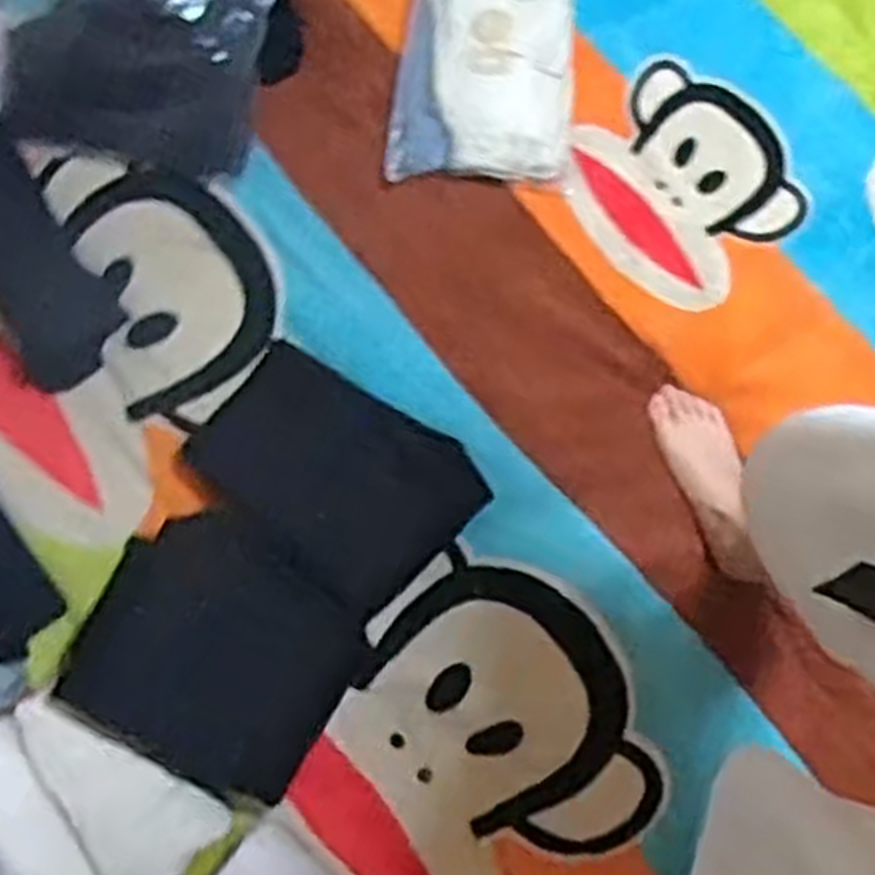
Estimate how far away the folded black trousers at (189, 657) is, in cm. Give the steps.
Opposite edges: (105, 587), (330, 716)
True size ≈ 26.9 cm
Size in the image = √((330 − 105)² + (716 − 587)²) = 259 px
Focal length ≈ 1170 px
Depth = focal length × true size / size in the image = 1170 × 26.9 / 259 = 121.5 cm
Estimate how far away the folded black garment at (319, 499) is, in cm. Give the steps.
Opposite edges: (241, 385), (439, 554)
True size ≈ 28.3 cm
Size in the image = √((439 − 241)² + (554 − 385)²) = 260 px
Depth = focal length × true size / size in the image = 1170 × 28.3 / 260 = 127.3 cm
